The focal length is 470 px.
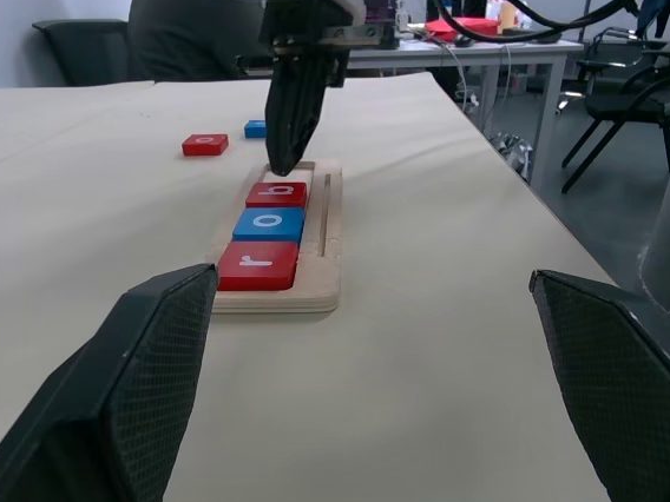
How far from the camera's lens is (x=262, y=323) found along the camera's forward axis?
180mm

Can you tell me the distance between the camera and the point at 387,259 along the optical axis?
0.22 metres

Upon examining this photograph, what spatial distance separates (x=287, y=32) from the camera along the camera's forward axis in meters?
0.25

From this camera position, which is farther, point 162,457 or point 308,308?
point 308,308

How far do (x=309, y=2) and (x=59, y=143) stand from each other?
0.968ft

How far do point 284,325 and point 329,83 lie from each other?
0.17 meters

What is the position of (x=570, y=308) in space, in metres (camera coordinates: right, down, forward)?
(0.044, 0.011, 0.086)

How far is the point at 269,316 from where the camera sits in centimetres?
18.4

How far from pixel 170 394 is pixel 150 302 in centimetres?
1.5

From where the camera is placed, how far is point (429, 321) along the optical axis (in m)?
0.18

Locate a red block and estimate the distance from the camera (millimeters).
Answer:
(205, 143), 362 millimeters

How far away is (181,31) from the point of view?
2.880ft

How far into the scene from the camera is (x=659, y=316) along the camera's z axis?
0.227 ft

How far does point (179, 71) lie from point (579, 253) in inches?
34.56

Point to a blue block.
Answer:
[255,127]

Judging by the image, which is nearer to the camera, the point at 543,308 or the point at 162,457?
the point at 162,457

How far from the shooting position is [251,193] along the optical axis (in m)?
0.26

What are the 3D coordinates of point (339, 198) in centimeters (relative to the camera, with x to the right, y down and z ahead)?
(0.2, -3.0, 26.4)

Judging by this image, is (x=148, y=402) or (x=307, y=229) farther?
(x=307, y=229)
